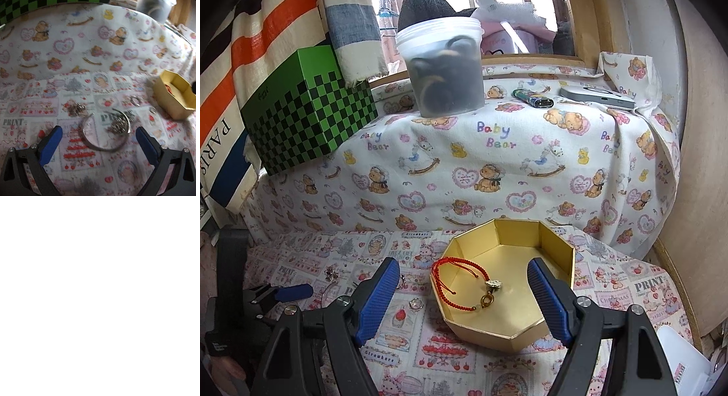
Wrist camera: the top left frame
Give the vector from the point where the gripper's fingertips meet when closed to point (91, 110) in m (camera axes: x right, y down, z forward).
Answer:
(-0.010, -0.020, 0.010)

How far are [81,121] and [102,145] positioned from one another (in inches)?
1.72

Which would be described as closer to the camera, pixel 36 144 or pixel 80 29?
pixel 36 144

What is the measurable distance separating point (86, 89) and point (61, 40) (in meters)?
0.10

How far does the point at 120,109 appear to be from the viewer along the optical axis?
0.480ft

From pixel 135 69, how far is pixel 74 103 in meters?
0.17

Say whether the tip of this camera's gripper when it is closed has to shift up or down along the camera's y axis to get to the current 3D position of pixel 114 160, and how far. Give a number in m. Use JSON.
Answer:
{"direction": "down", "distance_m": 0.042}

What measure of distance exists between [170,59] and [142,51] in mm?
110

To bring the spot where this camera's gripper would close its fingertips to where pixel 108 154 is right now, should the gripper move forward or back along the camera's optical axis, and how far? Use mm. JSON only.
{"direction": "back", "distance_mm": 27}

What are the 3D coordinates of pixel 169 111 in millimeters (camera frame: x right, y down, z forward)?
(144, 27, 146)

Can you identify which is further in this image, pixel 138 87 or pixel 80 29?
pixel 138 87

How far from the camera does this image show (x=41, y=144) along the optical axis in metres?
0.07

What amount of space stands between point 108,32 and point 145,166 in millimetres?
214

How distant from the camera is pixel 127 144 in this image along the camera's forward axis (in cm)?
11.2

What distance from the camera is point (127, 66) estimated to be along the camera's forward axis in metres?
0.20

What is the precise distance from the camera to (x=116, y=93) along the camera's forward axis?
0.540 ft

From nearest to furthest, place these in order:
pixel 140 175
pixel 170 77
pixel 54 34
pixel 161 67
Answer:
pixel 140 175 < pixel 54 34 < pixel 170 77 < pixel 161 67

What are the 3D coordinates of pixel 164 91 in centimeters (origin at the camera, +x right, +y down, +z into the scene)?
(12.7, -1.3, 14.6)

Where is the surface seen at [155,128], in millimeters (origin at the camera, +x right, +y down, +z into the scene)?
(98, 51, 129)

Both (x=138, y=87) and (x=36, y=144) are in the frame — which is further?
(x=138, y=87)

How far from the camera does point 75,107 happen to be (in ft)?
0.45

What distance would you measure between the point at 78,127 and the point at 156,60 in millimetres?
238

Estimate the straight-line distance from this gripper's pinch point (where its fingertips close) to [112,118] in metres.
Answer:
0.02

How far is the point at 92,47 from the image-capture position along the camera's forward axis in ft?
0.48

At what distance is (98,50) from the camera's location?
0.510 feet

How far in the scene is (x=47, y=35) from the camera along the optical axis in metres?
0.11

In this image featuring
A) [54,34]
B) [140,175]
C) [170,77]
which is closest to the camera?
[140,175]
